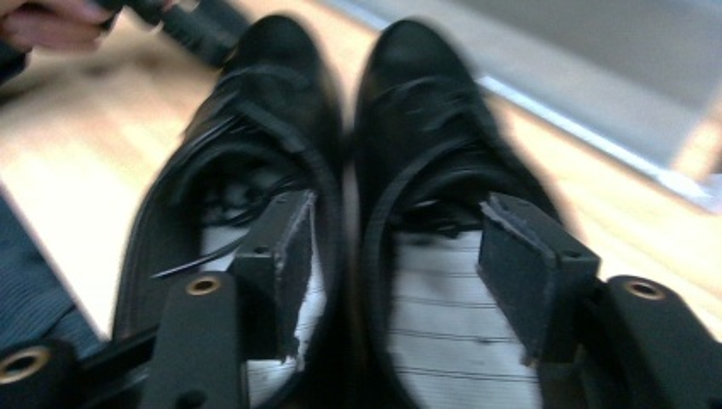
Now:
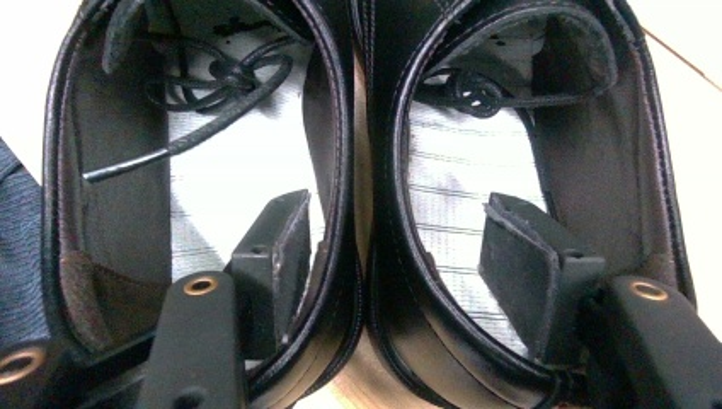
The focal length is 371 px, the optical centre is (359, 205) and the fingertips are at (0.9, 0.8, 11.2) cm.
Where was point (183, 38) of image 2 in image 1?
[223, 175]
